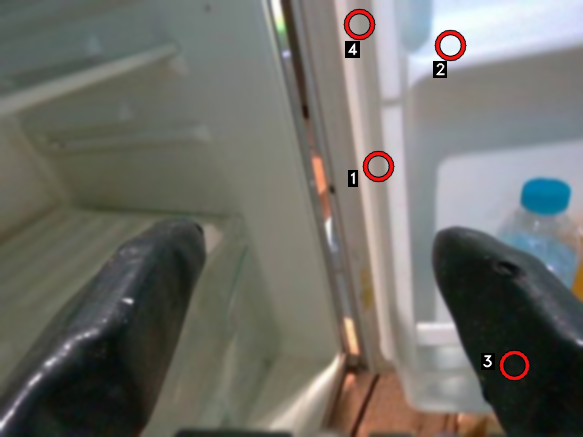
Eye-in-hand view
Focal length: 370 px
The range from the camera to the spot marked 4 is 8.5 inches.
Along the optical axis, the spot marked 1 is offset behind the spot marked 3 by 8.0 inches.
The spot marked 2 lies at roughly 8.7 inches from the camera.
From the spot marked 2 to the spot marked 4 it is 2.3 inches.
